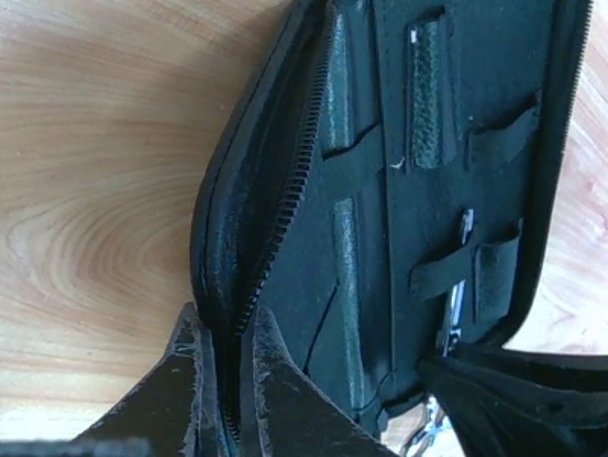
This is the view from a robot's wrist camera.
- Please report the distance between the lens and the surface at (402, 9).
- 21cm or so.
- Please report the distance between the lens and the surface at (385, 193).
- 24cm or so.
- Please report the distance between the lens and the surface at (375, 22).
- 20cm or so.
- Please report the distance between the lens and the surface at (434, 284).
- 28cm or so.
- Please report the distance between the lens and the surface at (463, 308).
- 31cm or so.
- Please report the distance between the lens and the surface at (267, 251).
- 15cm or so.
